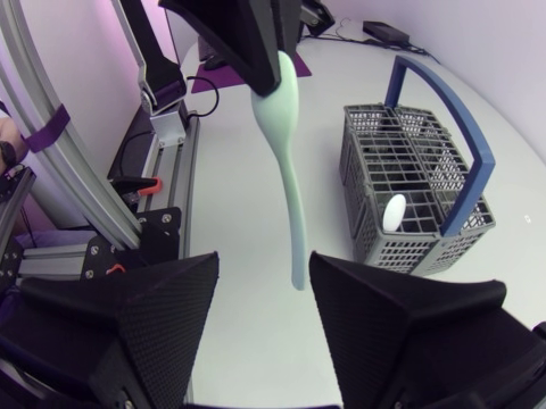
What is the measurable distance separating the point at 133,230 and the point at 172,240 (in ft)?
0.198

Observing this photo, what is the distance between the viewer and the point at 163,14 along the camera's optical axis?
1.815m

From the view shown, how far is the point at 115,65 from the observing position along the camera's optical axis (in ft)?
5.280

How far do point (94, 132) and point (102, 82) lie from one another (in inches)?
16.40

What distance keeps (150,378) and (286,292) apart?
26.3 cm

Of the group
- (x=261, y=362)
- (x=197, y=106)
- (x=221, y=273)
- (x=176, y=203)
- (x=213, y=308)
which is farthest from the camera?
(x=197, y=106)

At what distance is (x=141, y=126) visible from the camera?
6.227 ft

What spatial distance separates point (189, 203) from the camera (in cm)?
39.5

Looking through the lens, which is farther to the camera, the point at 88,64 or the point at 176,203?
the point at 88,64

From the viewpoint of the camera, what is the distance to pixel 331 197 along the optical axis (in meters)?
0.397

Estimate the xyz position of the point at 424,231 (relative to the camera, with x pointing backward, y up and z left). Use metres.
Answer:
(-0.214, -0.027, -0.143)

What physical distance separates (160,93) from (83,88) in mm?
1507

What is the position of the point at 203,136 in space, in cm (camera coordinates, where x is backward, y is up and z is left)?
(-52.3, 14.3, 14.9)

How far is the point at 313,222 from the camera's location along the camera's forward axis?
1.218ft

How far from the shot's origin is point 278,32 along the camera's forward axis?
8.5 centimetres

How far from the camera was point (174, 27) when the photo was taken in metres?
1.975

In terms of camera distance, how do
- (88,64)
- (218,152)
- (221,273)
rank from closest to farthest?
(221,273), (218,152), (88,64)

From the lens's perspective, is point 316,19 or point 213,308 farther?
point 213,308

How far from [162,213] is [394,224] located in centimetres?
29.3

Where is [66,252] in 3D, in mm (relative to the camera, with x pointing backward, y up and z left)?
(-316, -84, 333)

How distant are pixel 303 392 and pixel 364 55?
0.976m

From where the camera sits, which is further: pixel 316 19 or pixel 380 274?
pixel 316 19

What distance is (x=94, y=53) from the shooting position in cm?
130.6
